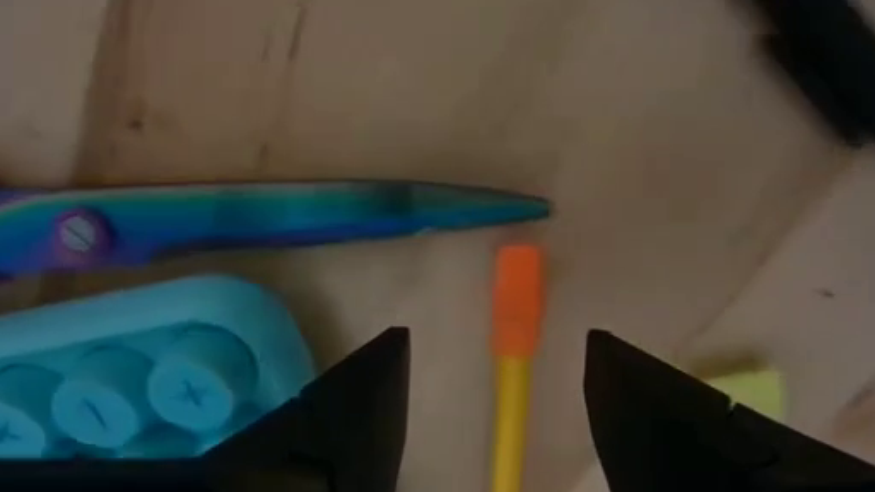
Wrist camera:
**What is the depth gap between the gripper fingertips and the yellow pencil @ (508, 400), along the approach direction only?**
Approximately 0.017 m

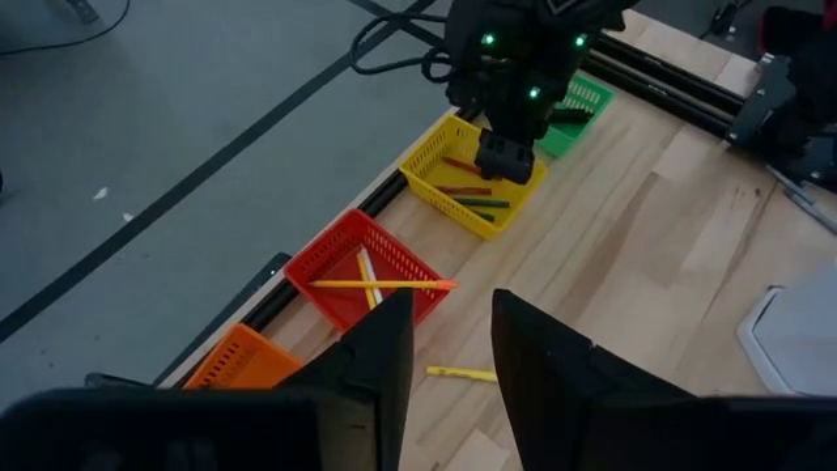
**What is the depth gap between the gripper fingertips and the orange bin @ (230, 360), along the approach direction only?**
Approximately 0.274 m

